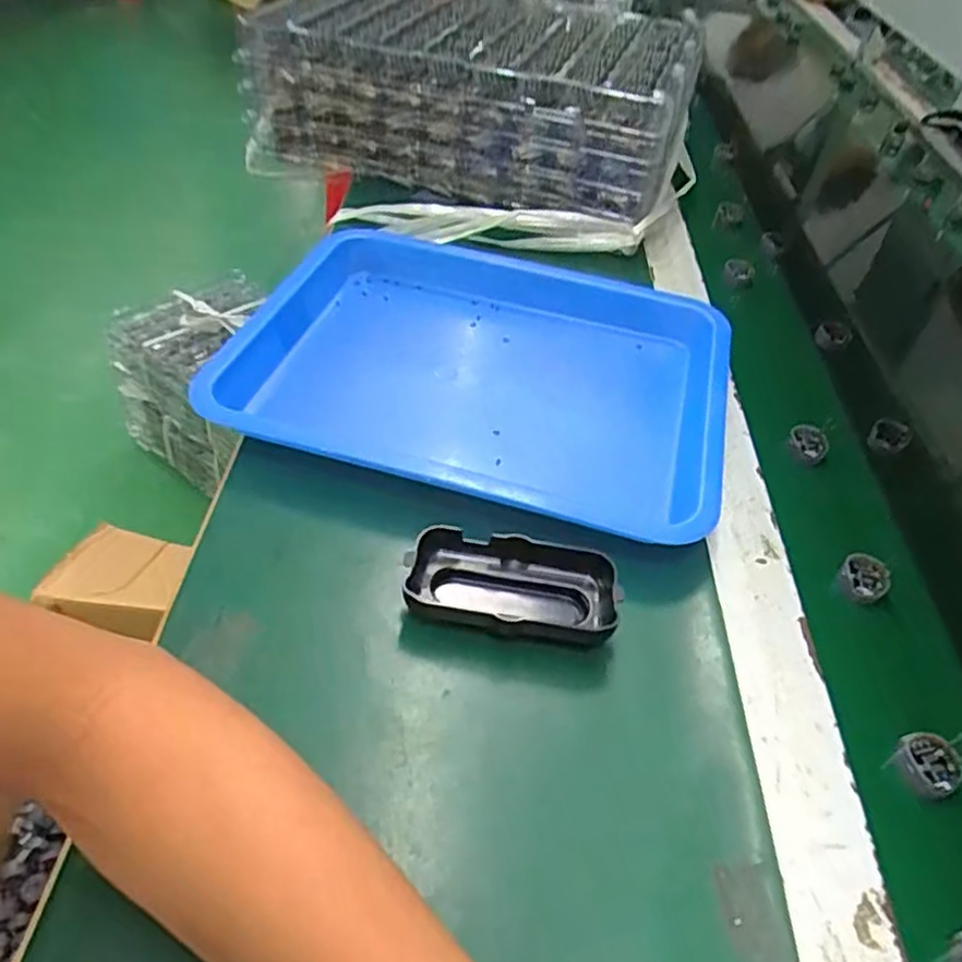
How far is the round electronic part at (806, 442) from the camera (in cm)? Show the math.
Edges: (809, 424), (809, 466)
Physical size ≈ 3.0 cm
Size in pixels = 466 − 424 = 42 px
Focal length ≈ 730 px
Depth = focal length × physical size ÷ size in pixels = 730 × 3.0 ÷ 42 = 52.1 cm
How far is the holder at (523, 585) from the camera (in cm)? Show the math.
Edges: (406, 573), (618, 601)
Physical size ≈ 11.4 cm
Size in pixels = √((618 − 406)² + (601 − 573)²) = 214 px
Depth = focal length × physical size ÷ size in pixels = 730 × 11.4 ÷ 214 = 38.9 cm
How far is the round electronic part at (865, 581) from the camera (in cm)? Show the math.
Edges: (838, 578), (891, 578)
Physical size ≈ 3.2 cm
Size in pixels = 891 − 838 = 53 px
Depth = focal length × physical size ÷ size in pixels = 730 × 3.2 ÷ 53 = 44.1 cm
